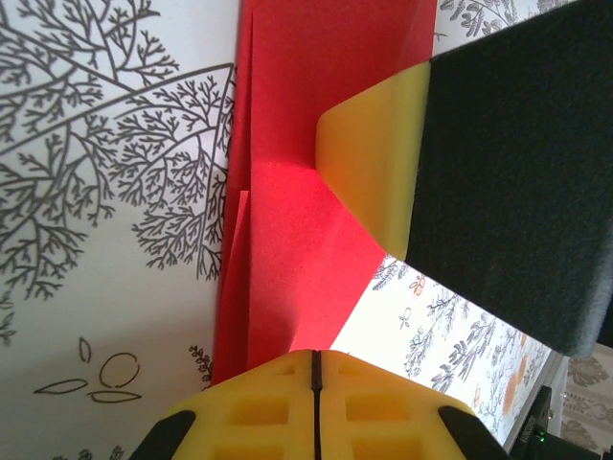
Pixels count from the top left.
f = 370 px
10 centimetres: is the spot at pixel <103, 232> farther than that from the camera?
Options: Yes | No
No
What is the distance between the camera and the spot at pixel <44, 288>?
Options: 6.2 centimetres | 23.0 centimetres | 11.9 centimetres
6.2 centimetres
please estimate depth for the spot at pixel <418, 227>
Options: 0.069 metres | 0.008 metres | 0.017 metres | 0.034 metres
0.069 metres
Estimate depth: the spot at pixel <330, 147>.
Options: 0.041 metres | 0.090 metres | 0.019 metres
0.090 metres
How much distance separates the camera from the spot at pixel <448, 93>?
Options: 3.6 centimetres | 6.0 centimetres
6.0 centimetres
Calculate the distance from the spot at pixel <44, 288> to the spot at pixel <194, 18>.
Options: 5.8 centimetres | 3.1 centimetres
5.8 centimetres
